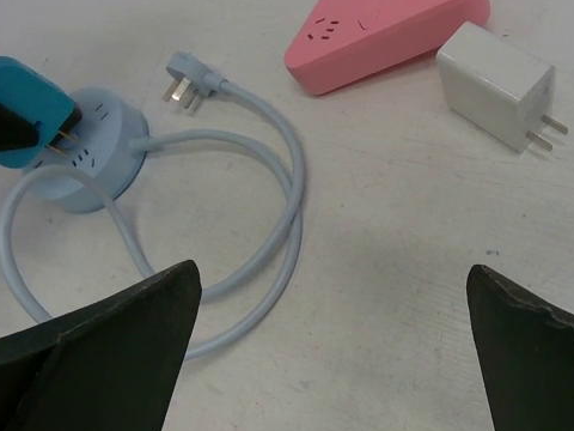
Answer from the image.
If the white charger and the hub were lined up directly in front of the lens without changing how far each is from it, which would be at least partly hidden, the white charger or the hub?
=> the hub
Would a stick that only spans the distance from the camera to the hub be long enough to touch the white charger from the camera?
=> yes
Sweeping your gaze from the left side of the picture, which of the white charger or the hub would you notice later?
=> the white charger
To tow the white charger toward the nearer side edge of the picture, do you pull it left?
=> no
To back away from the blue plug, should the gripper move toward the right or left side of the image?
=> right
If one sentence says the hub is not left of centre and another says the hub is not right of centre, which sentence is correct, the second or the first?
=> the second
